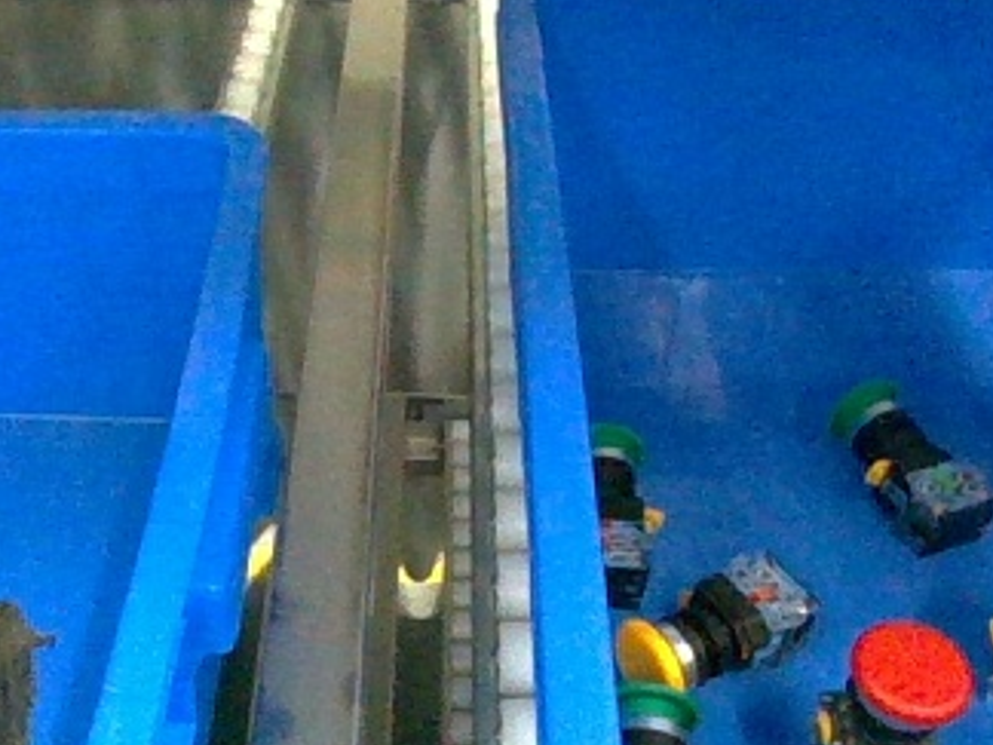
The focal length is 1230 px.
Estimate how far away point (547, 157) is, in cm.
52.8
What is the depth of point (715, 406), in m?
0.633
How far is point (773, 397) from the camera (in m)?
0.640
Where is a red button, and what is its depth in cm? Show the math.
Location: (911, 669)
Opposite edges: (886, 624), (938, 728)
Apparent size = √((938 − 886)² + (728 − 624)²) = 116 px
Physical size ≈ 4.1 cm
Distance = focal length × physical size ÷ apparent size = 1230 × 4.1 ÷ 116 = 43.5 cm
